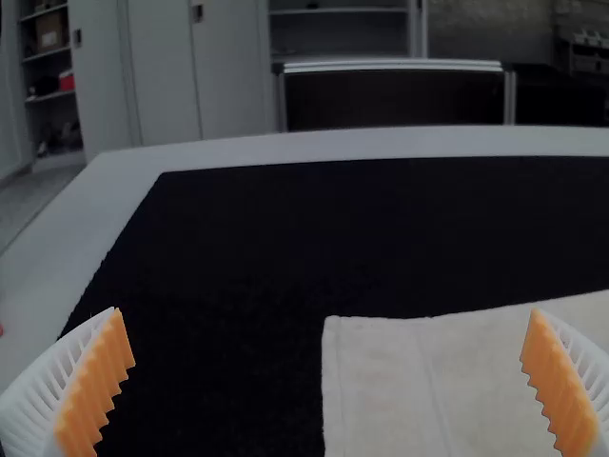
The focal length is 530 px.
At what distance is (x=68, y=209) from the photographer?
765 mm

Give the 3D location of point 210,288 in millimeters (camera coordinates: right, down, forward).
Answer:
(-125, 52, 529)

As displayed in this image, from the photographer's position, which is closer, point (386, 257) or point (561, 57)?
point (386, 257)

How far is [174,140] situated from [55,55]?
1468 millimetres

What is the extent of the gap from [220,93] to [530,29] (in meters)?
2.58

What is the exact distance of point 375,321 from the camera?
466mm

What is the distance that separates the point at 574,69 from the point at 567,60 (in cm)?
9.7

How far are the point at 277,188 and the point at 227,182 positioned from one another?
8.9cm

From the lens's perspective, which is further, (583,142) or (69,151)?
(69,151)

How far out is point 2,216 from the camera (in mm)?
2899

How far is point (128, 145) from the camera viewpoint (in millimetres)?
3610

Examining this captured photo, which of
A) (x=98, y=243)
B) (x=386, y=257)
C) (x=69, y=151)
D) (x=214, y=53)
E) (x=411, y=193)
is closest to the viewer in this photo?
(x=386, y=257)

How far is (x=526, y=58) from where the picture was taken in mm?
3911

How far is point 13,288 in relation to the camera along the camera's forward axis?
0.54 m

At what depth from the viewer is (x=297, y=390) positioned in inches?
15.31

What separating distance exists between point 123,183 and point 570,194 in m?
0.75

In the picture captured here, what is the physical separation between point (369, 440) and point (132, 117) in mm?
3701

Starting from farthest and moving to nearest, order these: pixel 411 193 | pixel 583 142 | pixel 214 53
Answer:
pixel 214 53
pixel 583 142
pixel 411 193

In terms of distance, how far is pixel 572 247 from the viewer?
22.75 inches

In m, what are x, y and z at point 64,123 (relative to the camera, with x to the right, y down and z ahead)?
(-2.341, -1.001, 3.919)

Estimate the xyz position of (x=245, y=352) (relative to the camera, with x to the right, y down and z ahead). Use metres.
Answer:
(-0.074, 0.097, 0.432)

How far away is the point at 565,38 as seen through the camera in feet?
12.23

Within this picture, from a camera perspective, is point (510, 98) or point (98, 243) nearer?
point (98, 243)
